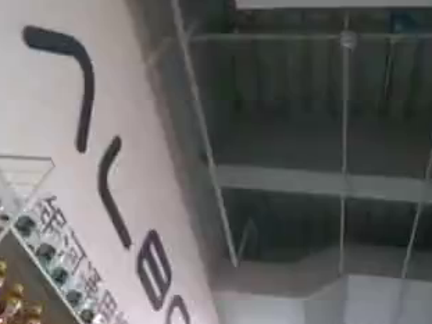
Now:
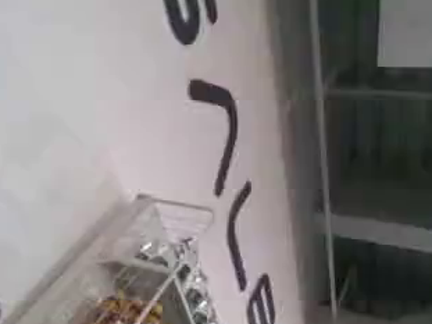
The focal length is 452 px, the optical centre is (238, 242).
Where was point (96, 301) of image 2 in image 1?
out of view
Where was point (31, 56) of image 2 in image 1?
out of view
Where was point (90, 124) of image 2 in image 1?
out of view
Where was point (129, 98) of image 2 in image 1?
out of view
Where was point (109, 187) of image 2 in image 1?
out of view
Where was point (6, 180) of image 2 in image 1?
out of view
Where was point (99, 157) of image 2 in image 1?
out of view
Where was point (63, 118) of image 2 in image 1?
out of view
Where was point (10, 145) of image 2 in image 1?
out of view
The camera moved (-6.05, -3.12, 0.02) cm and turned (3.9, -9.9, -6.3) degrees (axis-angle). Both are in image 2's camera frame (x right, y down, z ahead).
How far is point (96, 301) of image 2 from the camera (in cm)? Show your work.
In image 1: out of view, so can't triangulate
Estimated depth ≈ 42.0 cm
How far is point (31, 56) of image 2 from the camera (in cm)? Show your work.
In image 1: out of view, so can't triangulate
Estimated depth ≈ 34.3 cm
